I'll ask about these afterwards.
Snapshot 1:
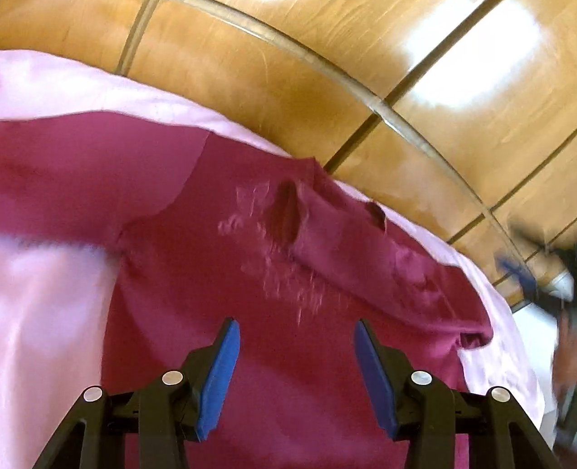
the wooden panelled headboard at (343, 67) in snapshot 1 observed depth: 335 millimetres
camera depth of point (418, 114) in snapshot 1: 380 millimetres
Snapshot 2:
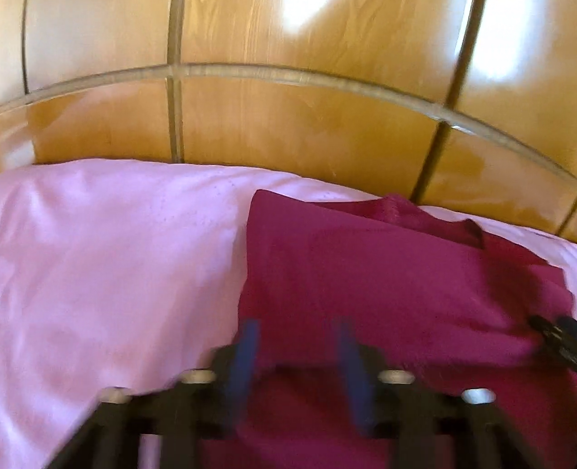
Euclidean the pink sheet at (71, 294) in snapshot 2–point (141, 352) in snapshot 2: 90 millimetres
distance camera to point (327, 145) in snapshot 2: 375 millimetres
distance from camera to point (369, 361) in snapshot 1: 86 millimetres
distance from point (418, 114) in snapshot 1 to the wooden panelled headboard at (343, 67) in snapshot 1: 143 millimetres
